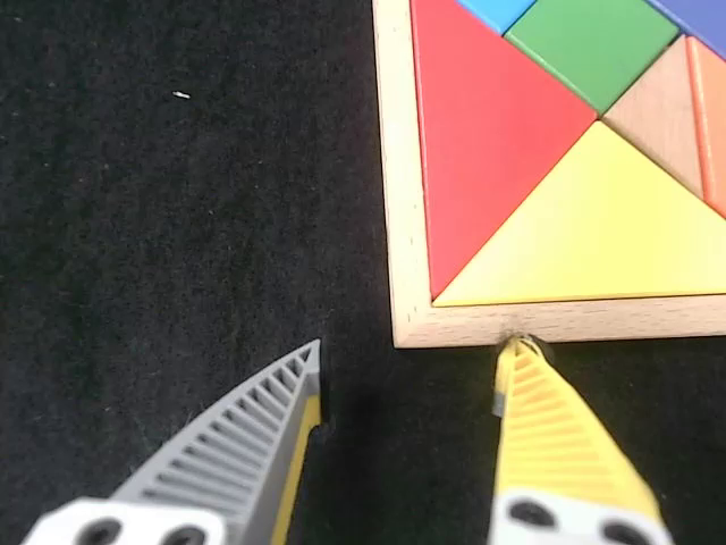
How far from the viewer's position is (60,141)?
14.7cm

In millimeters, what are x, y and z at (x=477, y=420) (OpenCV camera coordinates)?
(33, 40, 134)

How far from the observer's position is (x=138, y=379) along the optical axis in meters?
0.14

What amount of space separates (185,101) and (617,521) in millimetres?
141

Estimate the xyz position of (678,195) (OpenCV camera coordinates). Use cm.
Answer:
(8.6, -1.8, 13.5)

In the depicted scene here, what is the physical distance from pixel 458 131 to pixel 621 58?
50 millimetres

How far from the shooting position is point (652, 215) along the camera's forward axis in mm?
134

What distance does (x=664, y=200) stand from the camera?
13.5 centimetres

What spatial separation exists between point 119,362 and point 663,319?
0.463 ft

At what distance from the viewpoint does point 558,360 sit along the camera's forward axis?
0.14 meters

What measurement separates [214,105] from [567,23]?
0.332ft

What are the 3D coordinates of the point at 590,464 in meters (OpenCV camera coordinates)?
(0.039, 0.033, 0.085)

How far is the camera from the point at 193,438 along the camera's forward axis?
0.305ft

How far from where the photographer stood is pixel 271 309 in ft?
0.46

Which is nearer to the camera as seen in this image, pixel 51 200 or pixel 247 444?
pixel 247 444

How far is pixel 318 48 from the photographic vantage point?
150 mm

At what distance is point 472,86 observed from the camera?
140 mm

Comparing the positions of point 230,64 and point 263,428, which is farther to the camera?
point 230,64

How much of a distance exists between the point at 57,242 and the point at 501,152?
124 mm

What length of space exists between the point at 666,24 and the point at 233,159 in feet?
0.41
